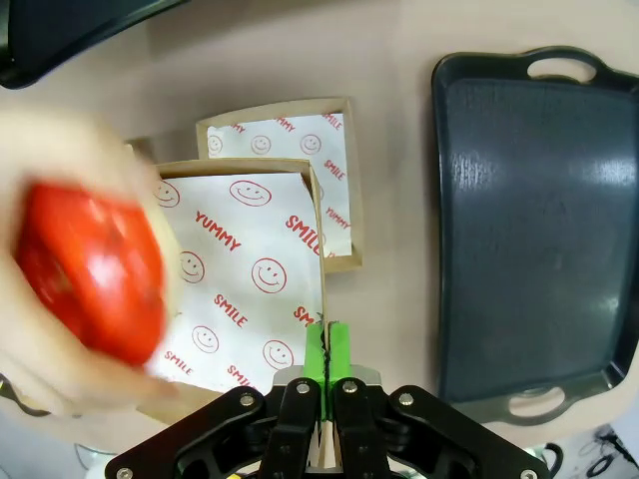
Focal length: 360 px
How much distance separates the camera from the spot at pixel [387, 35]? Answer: It's 28.0 cm away.
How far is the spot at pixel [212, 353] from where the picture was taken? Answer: Depth: 17.2 cm.
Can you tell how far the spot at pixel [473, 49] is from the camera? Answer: Somewhere near 27.7 cm.
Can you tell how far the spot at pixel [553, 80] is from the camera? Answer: Close to 27.2 cm.
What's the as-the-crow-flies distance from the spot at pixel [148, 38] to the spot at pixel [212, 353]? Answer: Roughly 30.8 cm.
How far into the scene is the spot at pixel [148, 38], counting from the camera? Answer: Somewhere near 28.9 cm.
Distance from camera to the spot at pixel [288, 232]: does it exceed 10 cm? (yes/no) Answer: yes
